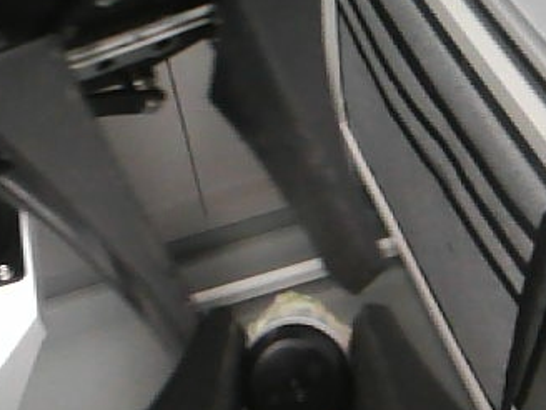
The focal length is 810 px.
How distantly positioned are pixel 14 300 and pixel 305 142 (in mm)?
351

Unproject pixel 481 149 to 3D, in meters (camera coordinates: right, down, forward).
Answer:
(0.149, -0.040, 0.575)

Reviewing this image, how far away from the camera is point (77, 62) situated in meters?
0.188

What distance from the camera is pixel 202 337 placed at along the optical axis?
0.341 feet

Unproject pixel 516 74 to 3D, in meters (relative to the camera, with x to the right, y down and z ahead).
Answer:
(0.154, -0.082, 0.506)

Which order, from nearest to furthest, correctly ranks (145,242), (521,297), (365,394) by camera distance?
(365,394) < (145,242) < (521,297)

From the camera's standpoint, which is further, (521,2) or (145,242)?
(521,2)

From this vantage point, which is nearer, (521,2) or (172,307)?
(172,307)

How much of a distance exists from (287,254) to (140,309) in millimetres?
1184

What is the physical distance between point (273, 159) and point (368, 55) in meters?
0.595

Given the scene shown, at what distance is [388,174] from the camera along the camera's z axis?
2.781ft

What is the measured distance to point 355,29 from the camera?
799 mm

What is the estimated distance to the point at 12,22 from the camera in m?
0.173

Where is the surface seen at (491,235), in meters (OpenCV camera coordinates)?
(0.163, 0.023, 0.603)

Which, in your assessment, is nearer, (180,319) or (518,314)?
(180,319)

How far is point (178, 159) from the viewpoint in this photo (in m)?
1.197

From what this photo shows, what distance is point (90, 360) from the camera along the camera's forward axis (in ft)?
4.314

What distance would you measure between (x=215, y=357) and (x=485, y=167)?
50.6 centimetres

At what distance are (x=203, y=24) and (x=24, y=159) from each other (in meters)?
0.060

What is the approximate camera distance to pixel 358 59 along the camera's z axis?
81.9 cm

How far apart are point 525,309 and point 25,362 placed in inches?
13.38

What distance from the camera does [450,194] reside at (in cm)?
66.1

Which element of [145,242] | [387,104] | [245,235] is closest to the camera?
[145,242]
